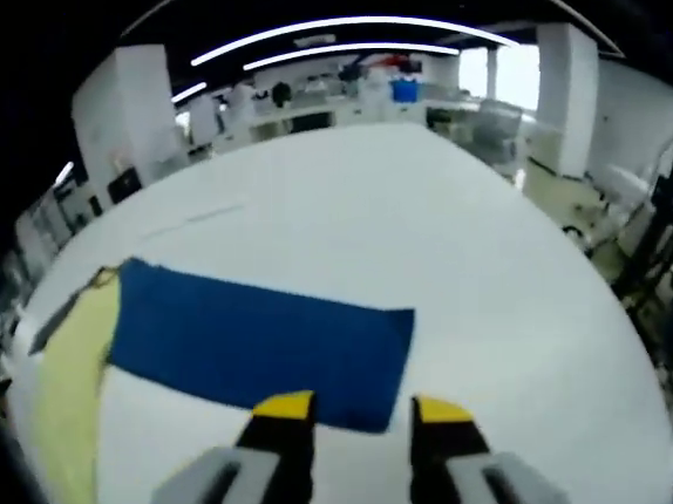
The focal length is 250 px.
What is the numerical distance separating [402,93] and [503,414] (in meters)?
2.562

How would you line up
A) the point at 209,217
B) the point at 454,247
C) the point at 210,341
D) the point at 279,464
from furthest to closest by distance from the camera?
the point at 209,217 > the point at 454,247 > the point at 210,341 > the point at 279,464

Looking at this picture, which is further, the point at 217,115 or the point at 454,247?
the point at 217,115

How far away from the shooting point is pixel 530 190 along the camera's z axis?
216.9cm

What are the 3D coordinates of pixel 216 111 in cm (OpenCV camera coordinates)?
(-119.3, -140.0, 191.8)

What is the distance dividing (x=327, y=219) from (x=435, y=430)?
25.7 centimetres

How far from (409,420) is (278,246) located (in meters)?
0.214

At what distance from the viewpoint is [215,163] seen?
0.777m

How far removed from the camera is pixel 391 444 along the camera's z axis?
0.101 metres

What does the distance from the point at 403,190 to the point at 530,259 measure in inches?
7.77

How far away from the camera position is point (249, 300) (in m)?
0.207

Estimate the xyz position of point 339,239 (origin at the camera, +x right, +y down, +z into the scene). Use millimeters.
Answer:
(3, -13, 258)

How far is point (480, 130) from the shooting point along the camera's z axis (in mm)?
1904

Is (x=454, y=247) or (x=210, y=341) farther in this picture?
(x=454, y=247)

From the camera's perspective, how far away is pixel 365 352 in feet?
0.498

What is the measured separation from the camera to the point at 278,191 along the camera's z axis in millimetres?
400

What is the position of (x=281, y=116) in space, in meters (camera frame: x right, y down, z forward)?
(-0.560, -1.356, 2.141)

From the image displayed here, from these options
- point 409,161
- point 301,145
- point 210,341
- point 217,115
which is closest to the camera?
point 210,341

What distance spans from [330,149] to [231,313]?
19.33 inches

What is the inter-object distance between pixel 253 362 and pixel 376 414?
0.093 m

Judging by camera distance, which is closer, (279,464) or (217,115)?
(279,464)

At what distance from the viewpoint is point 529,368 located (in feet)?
0.372

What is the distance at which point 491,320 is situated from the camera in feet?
0.497
